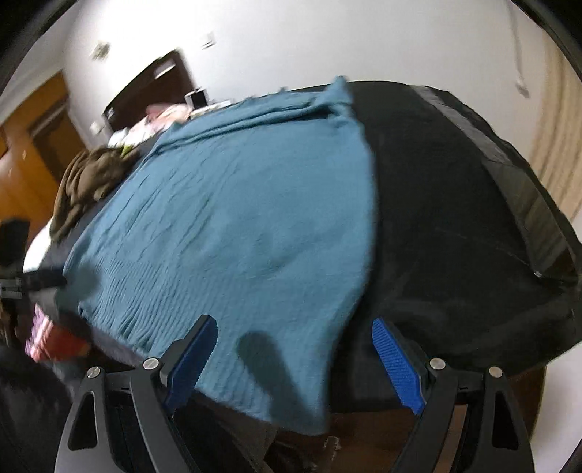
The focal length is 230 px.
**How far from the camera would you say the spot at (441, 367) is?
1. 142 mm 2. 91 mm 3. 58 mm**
3

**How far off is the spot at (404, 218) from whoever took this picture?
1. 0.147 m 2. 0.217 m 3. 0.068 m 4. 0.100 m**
1

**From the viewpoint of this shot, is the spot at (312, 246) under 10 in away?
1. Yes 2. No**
1

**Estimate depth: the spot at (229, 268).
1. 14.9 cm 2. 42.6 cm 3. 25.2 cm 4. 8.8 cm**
1

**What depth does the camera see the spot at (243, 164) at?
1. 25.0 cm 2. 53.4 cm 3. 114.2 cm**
1

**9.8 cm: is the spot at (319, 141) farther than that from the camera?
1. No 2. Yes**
2

